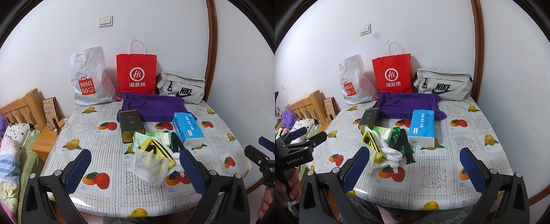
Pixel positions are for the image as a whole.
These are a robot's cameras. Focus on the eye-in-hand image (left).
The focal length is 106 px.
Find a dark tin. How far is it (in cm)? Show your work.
Pixel: (131, 124)
Edges: (120, 127), (142, 123)
Apparent size = √((142 − 120)² + (127 − 123)²) = 22 px
Actual size ≈ 8.0 cm
Depth = focal length × actual size / apparent size = 106 × 8.0 / 22 = 38.5 cm
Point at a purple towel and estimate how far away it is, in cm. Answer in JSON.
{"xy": [153, 107], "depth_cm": 57.4}
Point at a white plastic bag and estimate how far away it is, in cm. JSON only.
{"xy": [89, 77], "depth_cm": 46.2}
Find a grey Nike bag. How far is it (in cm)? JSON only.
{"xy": [182, 87], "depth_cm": 59.5}
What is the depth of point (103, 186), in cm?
24.6
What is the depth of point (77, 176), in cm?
7.2
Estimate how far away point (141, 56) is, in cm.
51.1
